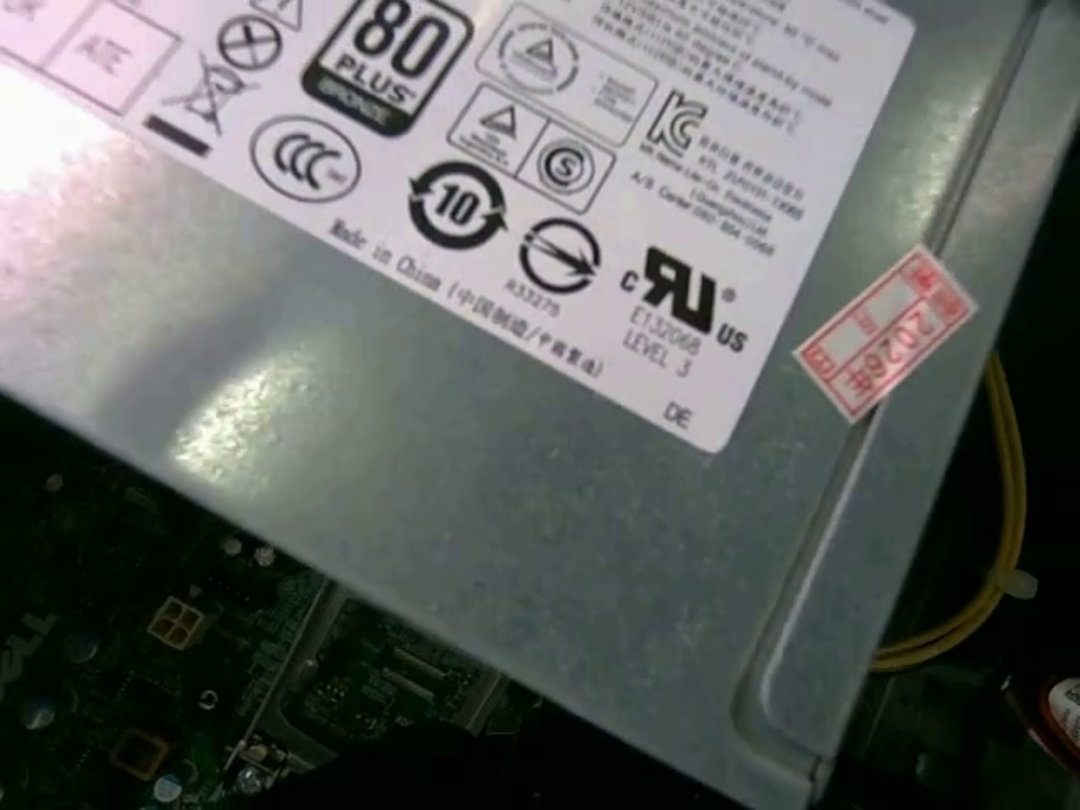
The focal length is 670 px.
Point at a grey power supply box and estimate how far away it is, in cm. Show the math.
Position in the image: (508, 475)
Opposite edges: (27, 405), (969, 405)
Size in pixels = 969 - 27 = 942 px
True size ≈ 6.7 cm
Distance from the camera = focal length · true size / size in pixels = 670 · 6.7 / 942 = 4.8 cm
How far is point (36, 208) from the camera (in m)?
0.045
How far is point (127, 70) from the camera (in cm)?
4.7
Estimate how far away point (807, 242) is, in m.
0.051
